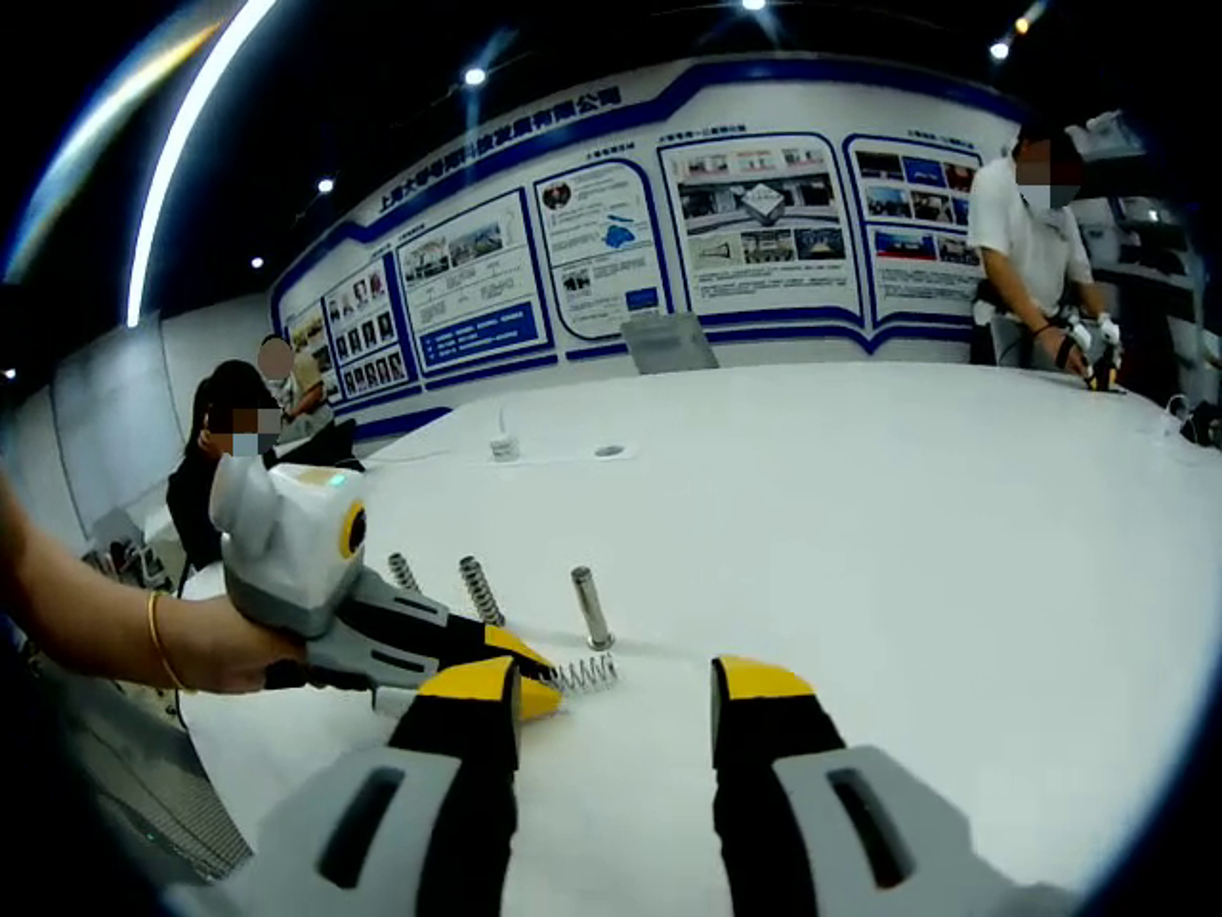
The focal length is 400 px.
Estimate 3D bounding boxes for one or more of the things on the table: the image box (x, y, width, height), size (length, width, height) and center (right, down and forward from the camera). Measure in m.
silver metal bolt: [571, 567, 44, 84], [0.015, 0.006, 0.057], [-0.010, 0.092, 0.225] m

